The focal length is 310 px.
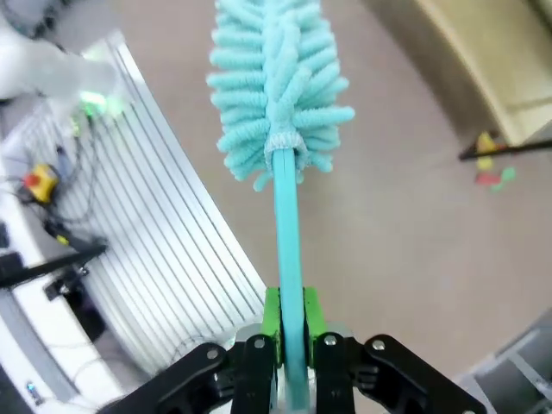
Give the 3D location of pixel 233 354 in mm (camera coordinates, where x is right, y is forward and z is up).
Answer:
(-15, 105, -51)

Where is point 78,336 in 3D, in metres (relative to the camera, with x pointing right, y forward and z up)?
(-0.498, 0.638, -0.313)

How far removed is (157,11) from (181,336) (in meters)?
0.74

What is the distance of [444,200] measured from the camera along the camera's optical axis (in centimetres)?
46.6

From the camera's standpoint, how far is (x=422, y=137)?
46.1 centimetres

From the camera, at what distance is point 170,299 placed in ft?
2.31

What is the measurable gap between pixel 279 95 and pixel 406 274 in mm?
454

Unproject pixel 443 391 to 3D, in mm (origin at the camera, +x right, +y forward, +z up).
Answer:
(50, 73, -53)

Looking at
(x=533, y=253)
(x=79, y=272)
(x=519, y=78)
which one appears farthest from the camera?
(x=79, y=272)

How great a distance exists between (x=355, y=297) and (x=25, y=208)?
85.5 cm

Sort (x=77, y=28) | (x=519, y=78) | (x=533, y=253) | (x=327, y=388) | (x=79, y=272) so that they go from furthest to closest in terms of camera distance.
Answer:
(x=77, y=28)
(x=79, y=272)
(x=533, y=253)
(x=519, y=78)
(x=327, y=388)

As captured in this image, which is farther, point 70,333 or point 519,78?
point 70,333

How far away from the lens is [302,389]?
0.12 m

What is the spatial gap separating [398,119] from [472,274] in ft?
1.00

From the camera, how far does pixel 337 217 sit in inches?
19.42

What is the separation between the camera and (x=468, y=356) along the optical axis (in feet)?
1.61

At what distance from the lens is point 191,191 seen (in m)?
0.67

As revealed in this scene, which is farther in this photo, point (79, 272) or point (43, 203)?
point (43, 203)

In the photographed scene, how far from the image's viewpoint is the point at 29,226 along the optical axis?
0.65 meters

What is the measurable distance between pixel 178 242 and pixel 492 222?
0.65m

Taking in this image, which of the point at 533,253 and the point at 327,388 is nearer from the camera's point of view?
the point at 327,388

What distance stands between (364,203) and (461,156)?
19.2cm

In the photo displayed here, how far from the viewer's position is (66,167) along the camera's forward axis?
69.4cm
